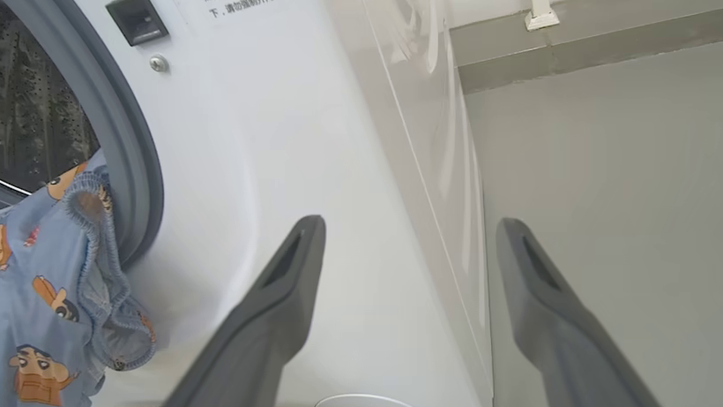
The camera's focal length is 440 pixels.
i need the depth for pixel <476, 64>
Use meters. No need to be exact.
0.88 m

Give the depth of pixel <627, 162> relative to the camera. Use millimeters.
609 mm

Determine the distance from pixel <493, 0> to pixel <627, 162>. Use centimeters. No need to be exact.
48 cm

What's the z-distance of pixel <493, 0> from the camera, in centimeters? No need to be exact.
88 cm

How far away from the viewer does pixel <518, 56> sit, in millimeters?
856 mm

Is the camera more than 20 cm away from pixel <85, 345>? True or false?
true

